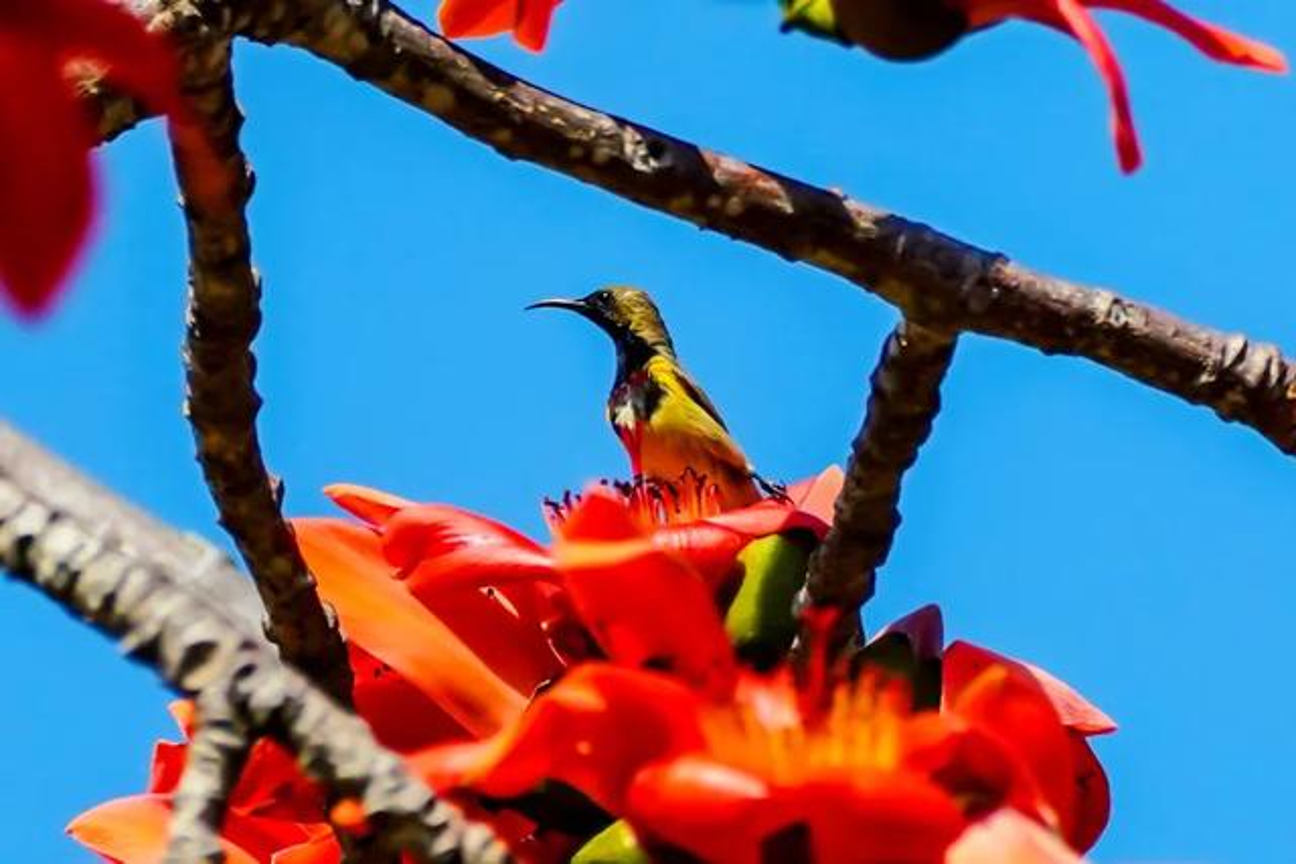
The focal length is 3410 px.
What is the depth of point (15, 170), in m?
0.65
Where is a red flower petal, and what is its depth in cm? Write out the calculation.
Location: (578, 737)
Opposite edges: (424, 775), (695, 705)
Size in pixels = sqrt((695 - 424)^2 + (775 - 705)^2) = 280 px
Real size: about 7.5 cm
Depth = focal length * real size / size in pixels = 3410 * 7.5 / 280 = 91.3 cm
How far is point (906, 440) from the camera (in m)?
1.02
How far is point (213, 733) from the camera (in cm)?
82.6
